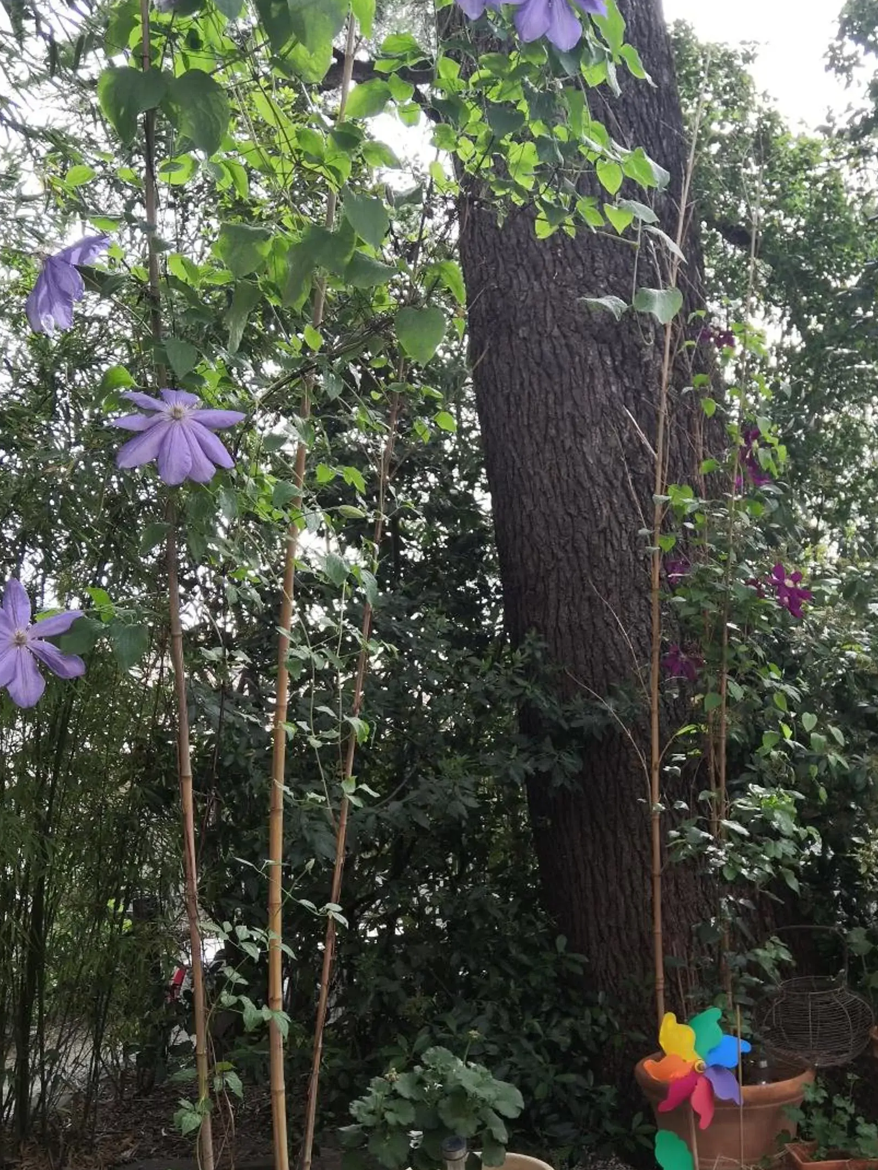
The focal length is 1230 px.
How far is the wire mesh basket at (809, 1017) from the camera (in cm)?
249.4
